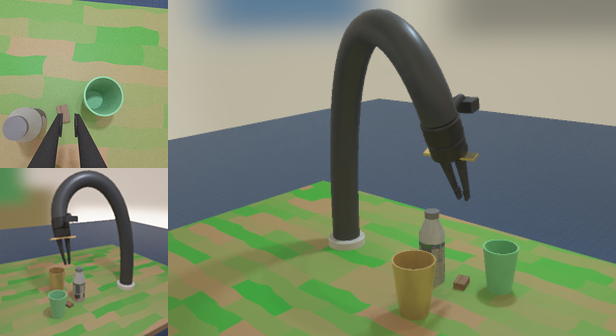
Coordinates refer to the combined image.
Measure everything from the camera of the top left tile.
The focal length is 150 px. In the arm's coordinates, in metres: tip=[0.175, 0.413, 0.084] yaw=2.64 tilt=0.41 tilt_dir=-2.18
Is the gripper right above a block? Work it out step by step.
Block: pixel (65, 112)
Spot straight below the gripper: (64, 113)
Error right in the image ~ 0.001 m
Error up in the image ~ 0.004 m
Image right, in the arm's axes = (cos(yaw), sin(yaw)) = (cos(2.64), sin(2.64)) = (-0.877, 0.481)
Image up, in the arm's axes = (-sin(yaw), cos(yaw)) = (-0.481, -0.877)
Move = error right * image right + error up * image up = 0.001 * (-0.877, 0.481) + 0.004 * (-0.481, -0.877) = (-0.003, -0.003) m
New position = tip + move = (0.175, 0.413) + (-0.003, -0.003) = (0.172, 0.410) m
Distance to move = sqrt((-0.003)**2 + (-0.003)**2) = 0.004 m
Lined up (within 0.02 m)? 0.004 < 0.02, so yes
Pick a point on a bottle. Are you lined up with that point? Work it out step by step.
Bottle: pixel (22, 125)
Spot straight below the gripper: (64, 113)
Error right in the image ~ -0.056 m
Error up in the image ~ -0.012 m
Image right, in the arm's axes = (cos(yaw), sin(yaw)) = (cos(2.64), sin(2.64)) = (-0.877, 0.481)
Image up, in the arm's axes = (-sin(yaw), cos(yaw)) = (-0.481, -0.877)
Move = error right * image right + error up * image up = -0.056 * (-0.877, 0.481) + (-0.012) * (-0.481, -0.877) = (0.055, -0.016) m
New position = tip + move = (0.175, 0.413) + (0.055, -0.016) = (0.230, 0.397) m
Distance to move = sqrt(0.055**2 + (-0.016)**2) = 0.057 m
Lined up (within 0.02 m)? 0.057 >= 0.02, so no
